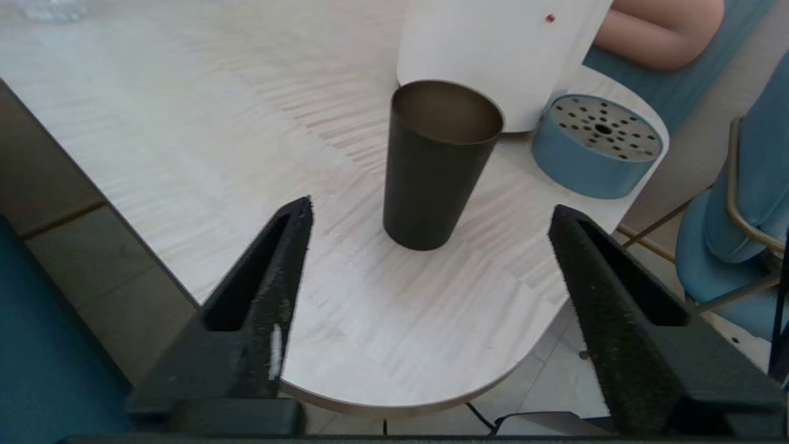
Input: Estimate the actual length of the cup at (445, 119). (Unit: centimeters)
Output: About 12.9 centimetres
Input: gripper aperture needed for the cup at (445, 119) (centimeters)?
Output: About 6.8 centimetres
